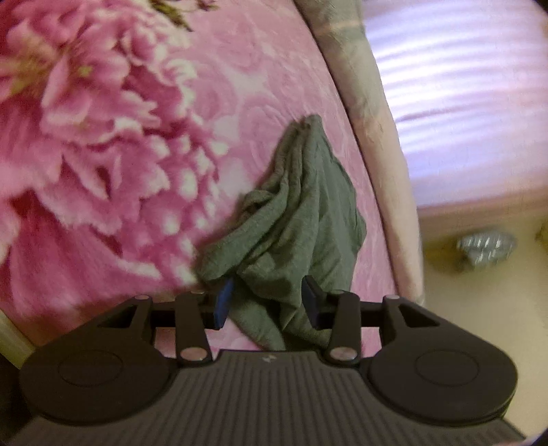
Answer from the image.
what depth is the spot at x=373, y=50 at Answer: roughly 123.5 centimeters
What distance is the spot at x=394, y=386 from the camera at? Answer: roughly 4.7 centimeters
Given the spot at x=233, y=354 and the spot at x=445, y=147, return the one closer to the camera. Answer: the spot at x=233, y=354
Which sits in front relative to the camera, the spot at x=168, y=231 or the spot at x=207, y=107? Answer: the spot at x=168, y=231
